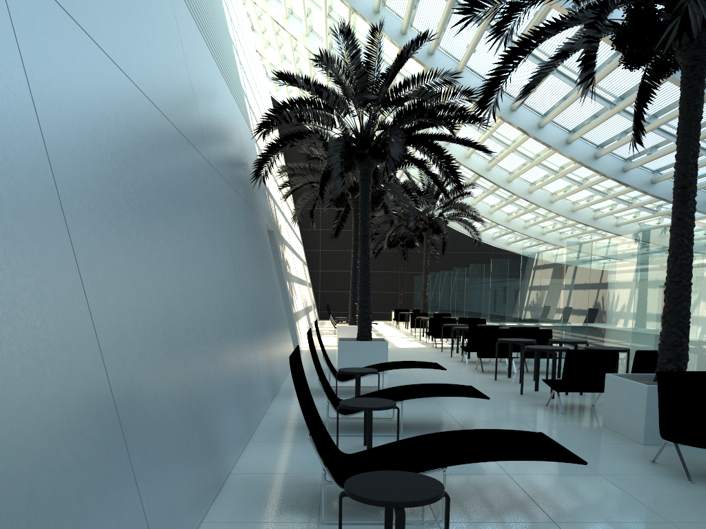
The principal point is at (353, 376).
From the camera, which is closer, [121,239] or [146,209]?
[121,239]

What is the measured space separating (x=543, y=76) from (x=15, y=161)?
7701mm

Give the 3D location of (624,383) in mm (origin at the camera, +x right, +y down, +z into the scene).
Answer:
(3096, 81, 6860)

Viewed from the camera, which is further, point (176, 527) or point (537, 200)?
point (537, 200)

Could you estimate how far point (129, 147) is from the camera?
4283 mm

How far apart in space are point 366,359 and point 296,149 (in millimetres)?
27198

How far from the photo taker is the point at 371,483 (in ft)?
11.0

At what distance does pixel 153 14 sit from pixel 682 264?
6214 mm

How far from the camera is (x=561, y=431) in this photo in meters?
7.04

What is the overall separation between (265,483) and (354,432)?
2.01m

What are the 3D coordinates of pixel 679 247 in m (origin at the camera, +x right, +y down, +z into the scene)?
(3.62, -1.43, 6.67)

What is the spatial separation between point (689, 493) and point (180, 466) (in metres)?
3.97

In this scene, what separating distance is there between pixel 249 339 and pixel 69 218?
16.2 ft

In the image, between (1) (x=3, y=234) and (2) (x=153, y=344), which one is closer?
(1) (x=3, y=234)

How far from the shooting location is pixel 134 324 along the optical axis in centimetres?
360

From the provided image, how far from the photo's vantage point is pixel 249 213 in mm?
11006

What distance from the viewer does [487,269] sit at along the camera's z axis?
782 inches

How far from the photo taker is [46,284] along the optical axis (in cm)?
261

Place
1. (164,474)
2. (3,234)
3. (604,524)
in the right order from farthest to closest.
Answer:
(604,524), (164,474), (3,234)

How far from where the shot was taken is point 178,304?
15.5 ft

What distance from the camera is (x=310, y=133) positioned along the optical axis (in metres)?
11.7

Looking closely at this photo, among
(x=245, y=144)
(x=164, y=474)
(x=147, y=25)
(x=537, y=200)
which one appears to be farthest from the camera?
(x=537, y=200)

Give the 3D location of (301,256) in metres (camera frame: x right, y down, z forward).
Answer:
(-2.61, -6.08, 30.51)
